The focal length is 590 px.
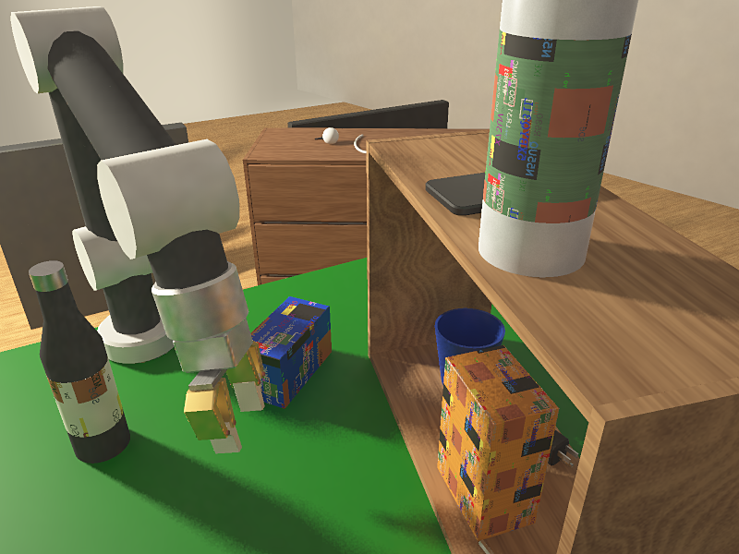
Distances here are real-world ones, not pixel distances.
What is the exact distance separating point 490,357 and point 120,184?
35.2 centimetres

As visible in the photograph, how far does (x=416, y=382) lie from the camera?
0.748 meters

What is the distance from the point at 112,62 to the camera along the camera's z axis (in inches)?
23.60

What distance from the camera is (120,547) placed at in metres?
0.561

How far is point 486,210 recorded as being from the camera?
405mm

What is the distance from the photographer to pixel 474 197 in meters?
0.496

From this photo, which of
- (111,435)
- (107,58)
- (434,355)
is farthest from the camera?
(434,355)

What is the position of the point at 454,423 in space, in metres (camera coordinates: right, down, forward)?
(0.081, 0.140, 0.560)

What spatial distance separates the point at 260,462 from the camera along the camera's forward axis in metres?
0.651

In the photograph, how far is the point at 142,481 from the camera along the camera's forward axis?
2.062ft

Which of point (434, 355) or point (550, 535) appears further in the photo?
point (434, 355)

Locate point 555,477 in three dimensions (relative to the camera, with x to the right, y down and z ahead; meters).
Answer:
(0.195, 0.211, 0.616)

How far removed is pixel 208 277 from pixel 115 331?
1.267 feet

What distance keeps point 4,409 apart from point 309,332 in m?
0.387

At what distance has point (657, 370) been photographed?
31.1 centimetres

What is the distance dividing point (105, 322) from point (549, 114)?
0.696m

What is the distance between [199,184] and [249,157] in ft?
3.463

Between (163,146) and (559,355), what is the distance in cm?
36.1

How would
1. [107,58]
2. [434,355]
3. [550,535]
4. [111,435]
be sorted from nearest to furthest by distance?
[550,535] < [107,58] < [111,435] < [434,355]

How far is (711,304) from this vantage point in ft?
1.202

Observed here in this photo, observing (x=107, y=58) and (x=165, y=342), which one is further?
(x=165, y=342)

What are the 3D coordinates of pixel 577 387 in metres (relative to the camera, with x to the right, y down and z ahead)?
(0.106, 0.056, 0.300)

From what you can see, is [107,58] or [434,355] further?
[434,355]
